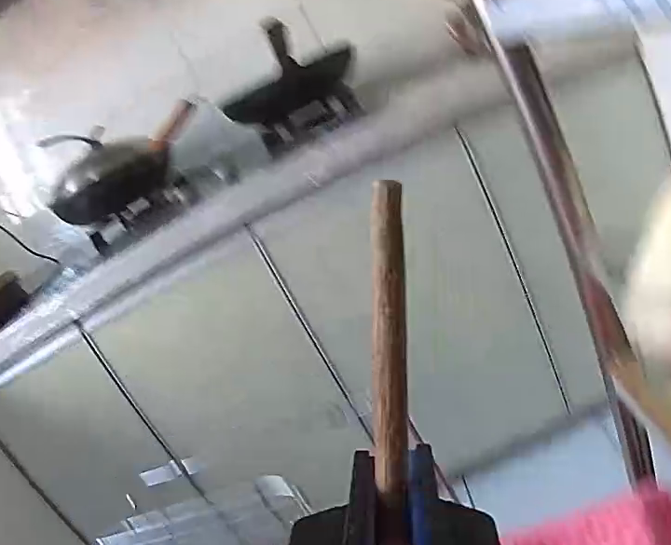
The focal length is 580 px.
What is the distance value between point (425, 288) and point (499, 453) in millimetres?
428

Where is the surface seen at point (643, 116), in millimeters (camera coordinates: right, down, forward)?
(554, -297, 914)

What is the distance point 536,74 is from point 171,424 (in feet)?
3.12

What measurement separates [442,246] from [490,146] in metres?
0.20

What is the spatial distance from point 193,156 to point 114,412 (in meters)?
0.71

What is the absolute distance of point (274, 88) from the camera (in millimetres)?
1068

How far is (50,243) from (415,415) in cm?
115.5

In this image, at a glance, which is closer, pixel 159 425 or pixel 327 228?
pixel 327 228

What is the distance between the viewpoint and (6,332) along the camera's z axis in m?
1.02

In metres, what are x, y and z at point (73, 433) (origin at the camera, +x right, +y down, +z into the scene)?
(-0.572, 0.333, 1.109)

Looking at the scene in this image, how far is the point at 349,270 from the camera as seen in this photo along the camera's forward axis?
1009mm

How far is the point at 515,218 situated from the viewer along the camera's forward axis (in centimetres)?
98.1

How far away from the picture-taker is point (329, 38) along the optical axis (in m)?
1.40

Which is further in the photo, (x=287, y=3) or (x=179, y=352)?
(x=287, y=3)

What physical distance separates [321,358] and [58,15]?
1.19m

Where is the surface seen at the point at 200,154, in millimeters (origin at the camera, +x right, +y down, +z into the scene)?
(-362, -318, 1486)

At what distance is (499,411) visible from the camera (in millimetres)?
1116

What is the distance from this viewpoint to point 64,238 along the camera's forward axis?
1543mm

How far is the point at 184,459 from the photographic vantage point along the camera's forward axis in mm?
1132

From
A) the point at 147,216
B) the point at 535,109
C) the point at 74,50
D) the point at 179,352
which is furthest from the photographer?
the point at 74,50

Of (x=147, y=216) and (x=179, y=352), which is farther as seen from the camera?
(x=147, y=216)

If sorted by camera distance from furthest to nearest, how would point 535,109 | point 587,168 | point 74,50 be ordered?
1. point 74,50
2. point 587,168
3. point 535,109

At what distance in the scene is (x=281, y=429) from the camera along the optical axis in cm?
111.2
